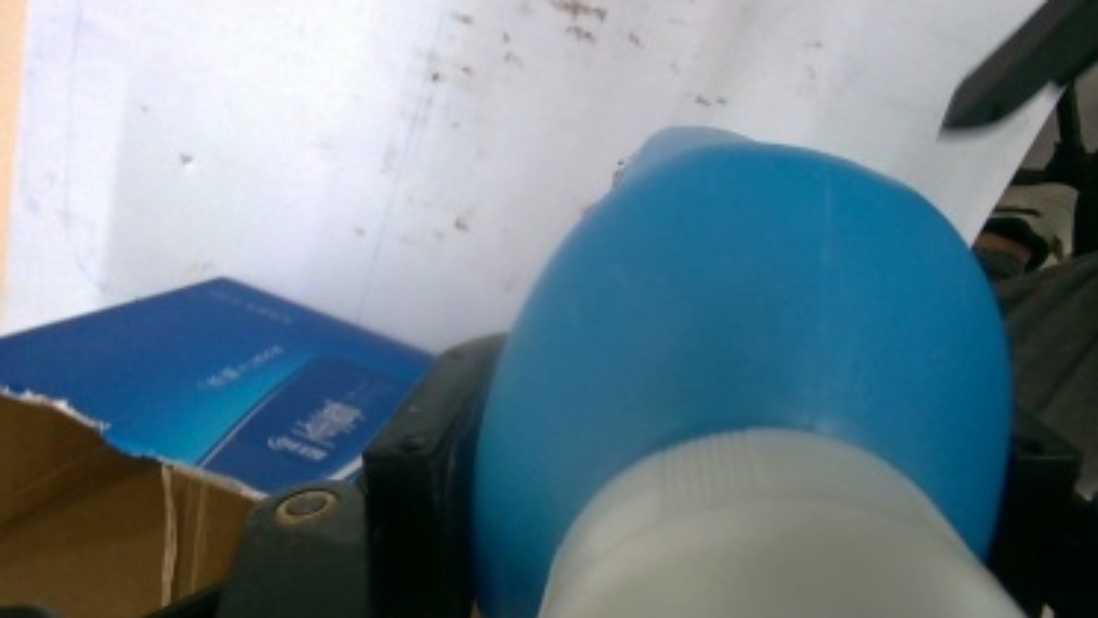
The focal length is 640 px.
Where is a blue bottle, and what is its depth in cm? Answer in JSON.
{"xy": [760, 298], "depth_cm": 7.5}
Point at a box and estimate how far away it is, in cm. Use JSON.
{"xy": [195, 398], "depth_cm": 25.5}
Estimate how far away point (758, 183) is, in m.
0.082
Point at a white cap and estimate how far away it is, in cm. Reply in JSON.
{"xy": [763, 569], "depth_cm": 5.1}
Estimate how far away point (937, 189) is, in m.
0.332
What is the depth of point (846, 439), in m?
0.070
